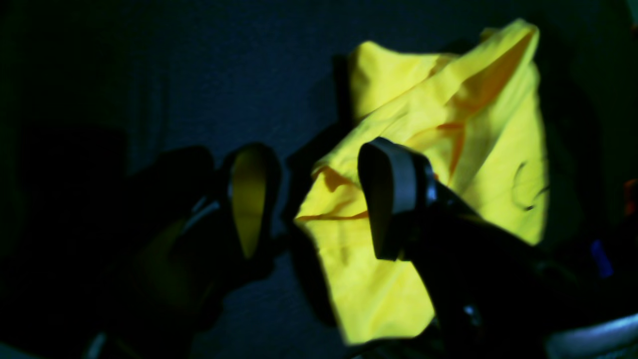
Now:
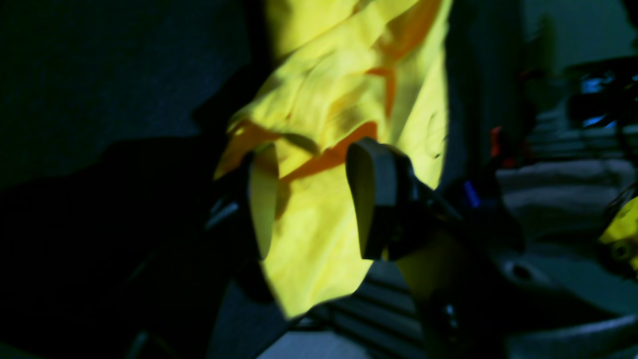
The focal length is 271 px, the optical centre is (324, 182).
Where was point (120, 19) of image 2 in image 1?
[250, 97]
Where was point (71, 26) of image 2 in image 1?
[222, 104]
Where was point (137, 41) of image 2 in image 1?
[259, 111]
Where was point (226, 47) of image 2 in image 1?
[319, 110]
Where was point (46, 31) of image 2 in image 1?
[208, 108]
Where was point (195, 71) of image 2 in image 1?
[294, 129]
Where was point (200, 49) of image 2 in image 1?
[299, 113]
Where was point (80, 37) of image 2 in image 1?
[226, 111]
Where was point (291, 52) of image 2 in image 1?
[365, 114]
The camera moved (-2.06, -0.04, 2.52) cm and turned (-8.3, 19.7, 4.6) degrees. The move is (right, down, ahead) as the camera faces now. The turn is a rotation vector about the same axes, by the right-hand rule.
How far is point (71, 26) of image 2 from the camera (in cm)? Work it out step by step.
Match in image 1: (222, 104)
Lens distortion: too large to triangulate
Depth by eye ~ 11.9 cm
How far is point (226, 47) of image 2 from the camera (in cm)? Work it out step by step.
Match in image 1: (319, 110)
Lens distortion: small
Corrected for the turn = (319, 110) rotated by (8.3, -19.7, -4.6) degrees = (210, 63)
Parallax in x = 210 - 226 = -16 px
Pixels from centre = 210 - 324 = -114 px
Depth = (focal length * move right - pixels from centre * move ahead) / parallax = (271 * (-2.06) - (-114) * 2.52) / (-16) = (-558.26 - (-287.28)) / (-16) = -270.98 / (-16) = 16.9 cm
